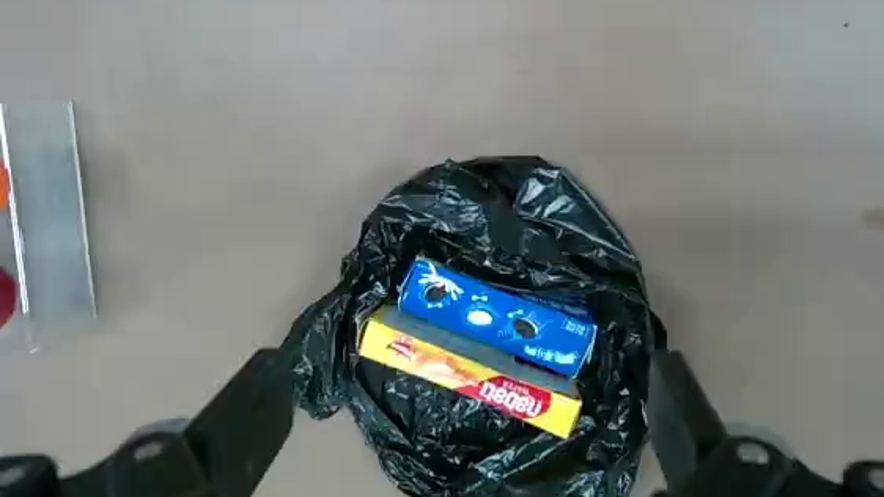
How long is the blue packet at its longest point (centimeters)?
18.0 cm
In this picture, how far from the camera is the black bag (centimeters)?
49.6 cm
